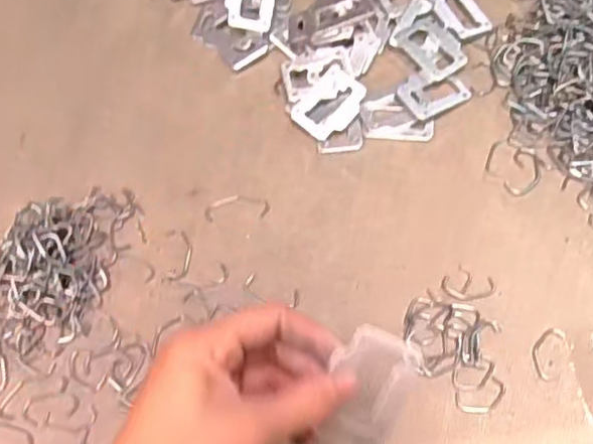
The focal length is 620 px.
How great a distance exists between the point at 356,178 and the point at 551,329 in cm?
17.0

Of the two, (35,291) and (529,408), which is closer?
(529,408)

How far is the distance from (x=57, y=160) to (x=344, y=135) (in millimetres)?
214

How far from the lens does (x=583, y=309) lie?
0.391 meters

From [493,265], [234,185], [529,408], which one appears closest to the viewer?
[529,408]

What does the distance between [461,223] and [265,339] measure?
220 millimetres

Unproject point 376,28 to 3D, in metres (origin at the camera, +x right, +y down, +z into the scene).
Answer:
(0.065, -0.148, 0.519)

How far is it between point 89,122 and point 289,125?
0.514ft

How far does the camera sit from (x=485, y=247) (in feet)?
1.382

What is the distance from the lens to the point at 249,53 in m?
0.517

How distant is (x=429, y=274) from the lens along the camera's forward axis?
0.411 m

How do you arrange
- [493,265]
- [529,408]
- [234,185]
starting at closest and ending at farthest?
[529,408] < [493,265] < [234,185]

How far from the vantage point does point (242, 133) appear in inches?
19.01

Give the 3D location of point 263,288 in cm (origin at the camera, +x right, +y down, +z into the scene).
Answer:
(-2.1, 4.6, 41.4)

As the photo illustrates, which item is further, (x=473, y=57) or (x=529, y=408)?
(x=473, y=57)

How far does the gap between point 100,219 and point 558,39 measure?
36.4 cm

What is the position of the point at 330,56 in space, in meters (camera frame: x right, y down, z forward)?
(0.027, -0.120, 0.493)

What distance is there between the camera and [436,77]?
486 millimetres

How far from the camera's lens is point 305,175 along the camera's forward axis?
0.458m

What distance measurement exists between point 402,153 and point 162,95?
0.638 feet

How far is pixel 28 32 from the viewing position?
0.549 metres

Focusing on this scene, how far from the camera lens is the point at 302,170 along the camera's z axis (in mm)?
461
